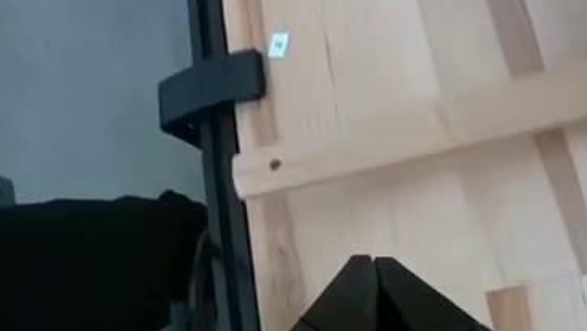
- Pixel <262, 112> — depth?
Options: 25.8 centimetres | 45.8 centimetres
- 25.8 centimetres
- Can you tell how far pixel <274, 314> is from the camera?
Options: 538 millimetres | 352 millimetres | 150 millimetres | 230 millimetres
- 230 millimetres
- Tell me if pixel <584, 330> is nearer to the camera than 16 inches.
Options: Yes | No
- Yes
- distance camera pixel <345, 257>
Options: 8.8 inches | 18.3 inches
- 8.8 inches
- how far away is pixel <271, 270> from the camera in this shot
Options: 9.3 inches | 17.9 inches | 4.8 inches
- 9.3 inches
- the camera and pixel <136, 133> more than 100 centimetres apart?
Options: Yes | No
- Yes
